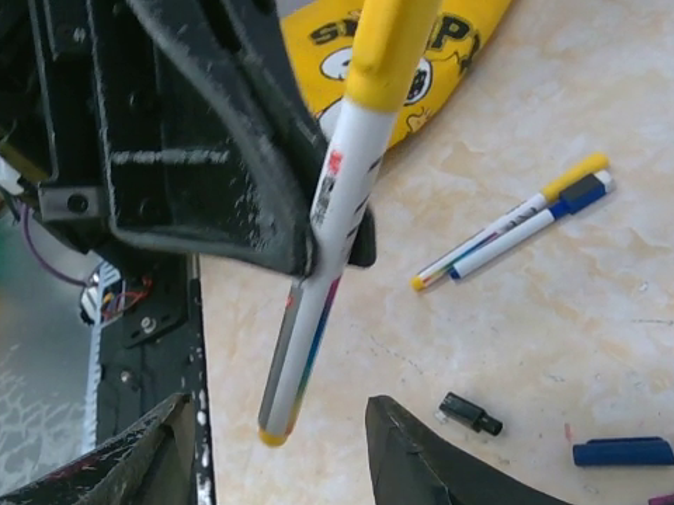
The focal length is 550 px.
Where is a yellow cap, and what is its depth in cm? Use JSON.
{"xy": [398, 16], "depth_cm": 8.0}
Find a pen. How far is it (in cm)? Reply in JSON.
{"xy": [597, 160], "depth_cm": 33.8}
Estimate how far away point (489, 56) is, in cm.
44.8
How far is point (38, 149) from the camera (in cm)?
26.7
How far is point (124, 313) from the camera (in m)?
0.521
